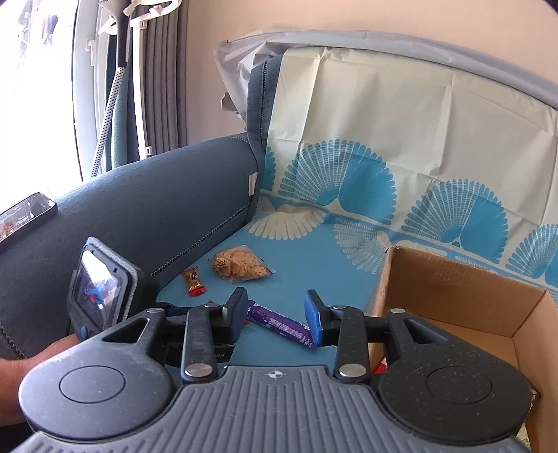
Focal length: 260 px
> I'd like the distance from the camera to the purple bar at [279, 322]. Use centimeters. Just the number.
33.1
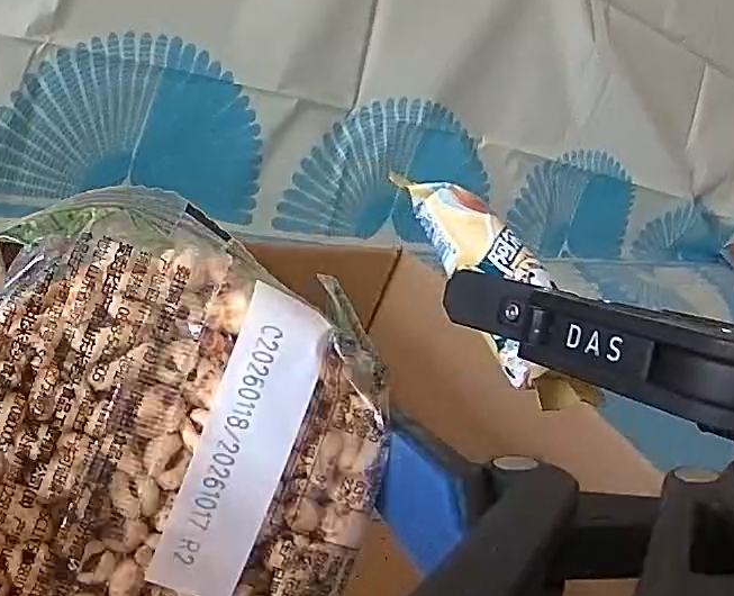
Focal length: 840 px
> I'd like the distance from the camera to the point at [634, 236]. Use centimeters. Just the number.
114.3
